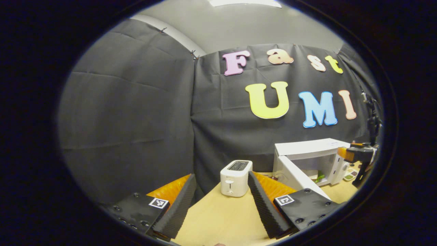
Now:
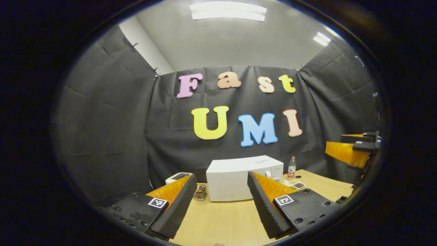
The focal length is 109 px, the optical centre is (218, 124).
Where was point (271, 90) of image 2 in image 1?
[323, 69]
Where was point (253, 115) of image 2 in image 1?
[313, 92]
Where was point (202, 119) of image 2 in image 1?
[259, 95]
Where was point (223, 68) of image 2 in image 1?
[268, 46]
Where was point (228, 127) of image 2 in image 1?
[290, 104]
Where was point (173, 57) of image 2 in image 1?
[206, 43]
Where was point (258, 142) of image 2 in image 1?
[320, 123]
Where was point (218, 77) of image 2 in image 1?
[267, 53]
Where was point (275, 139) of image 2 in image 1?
[335, 121]
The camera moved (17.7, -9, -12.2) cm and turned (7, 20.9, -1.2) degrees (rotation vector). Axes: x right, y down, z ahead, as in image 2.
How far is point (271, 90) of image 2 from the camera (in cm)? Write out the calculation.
In image 1: (323, 69)
Lens distortion: too large to triangulate
Estimated depth: about 108.2 cm
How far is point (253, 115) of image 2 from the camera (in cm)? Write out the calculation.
In image 1: (313, 92)
Lens distortion: too large to triangulate
Estimated depth: about 101.1 cm
